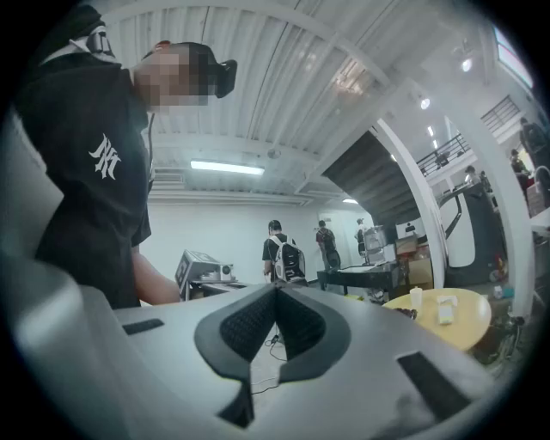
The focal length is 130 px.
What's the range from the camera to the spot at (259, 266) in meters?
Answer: Approx. 2.94 metres
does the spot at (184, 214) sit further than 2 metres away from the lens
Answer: Yes
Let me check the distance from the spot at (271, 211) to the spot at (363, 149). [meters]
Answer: Approx. 2.57 metres
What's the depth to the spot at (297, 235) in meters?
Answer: Approx. 3.60 metres
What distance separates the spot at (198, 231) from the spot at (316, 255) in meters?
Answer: Approx. 3.17 metres
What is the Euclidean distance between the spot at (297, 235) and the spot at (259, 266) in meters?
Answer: Approx. 1.38 metres
